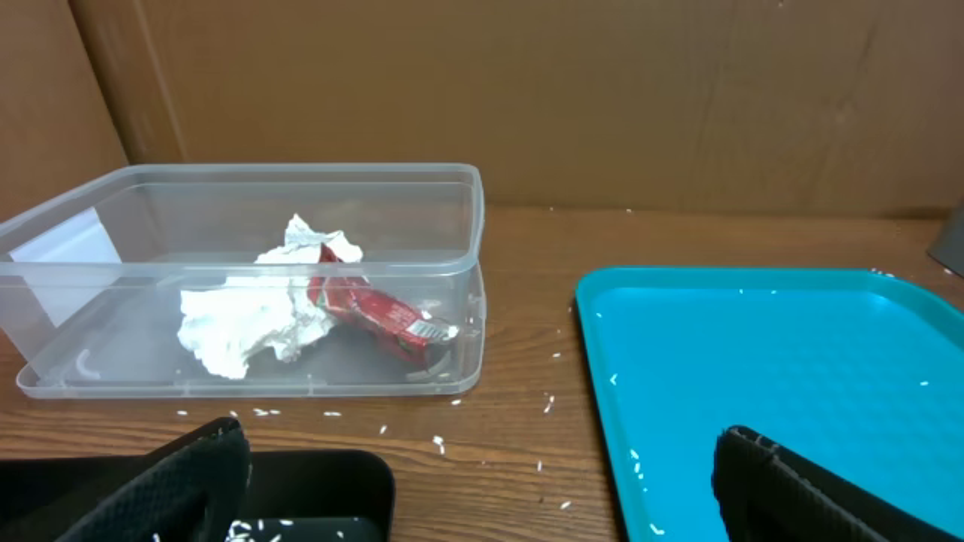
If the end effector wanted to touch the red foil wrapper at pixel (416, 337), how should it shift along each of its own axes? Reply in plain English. It's 4.3 cm left, 10.4 cm down and 19.4 cm forward in the gripper's frame.
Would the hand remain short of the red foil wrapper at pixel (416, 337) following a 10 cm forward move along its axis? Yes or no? yes
